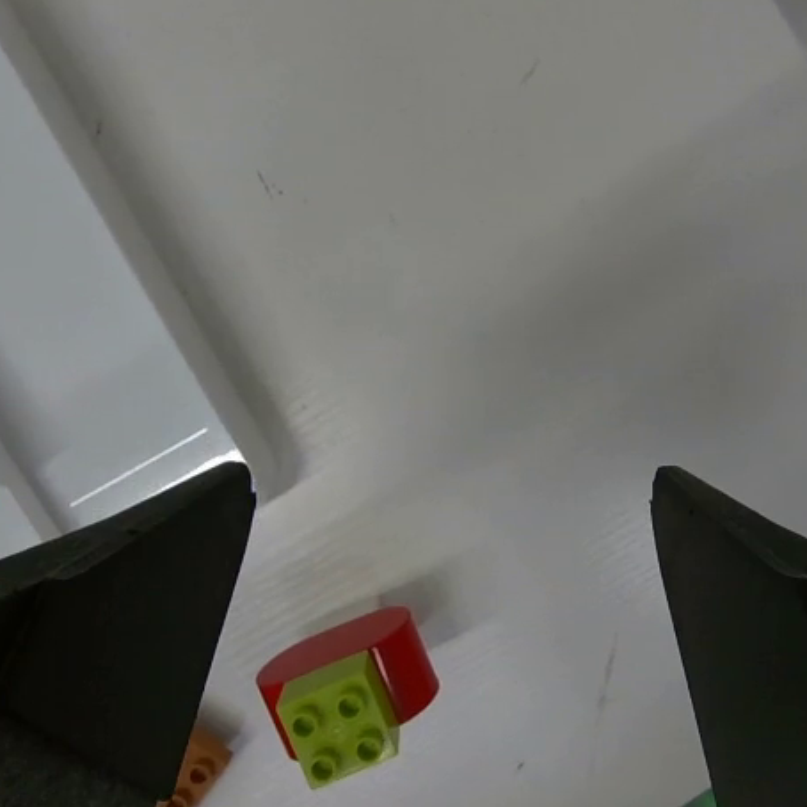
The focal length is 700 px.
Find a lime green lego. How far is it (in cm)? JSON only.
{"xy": [336, 711], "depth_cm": 22.7}
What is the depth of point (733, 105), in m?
0.305
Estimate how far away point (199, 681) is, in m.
0.124
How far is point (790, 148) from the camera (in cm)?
30.8
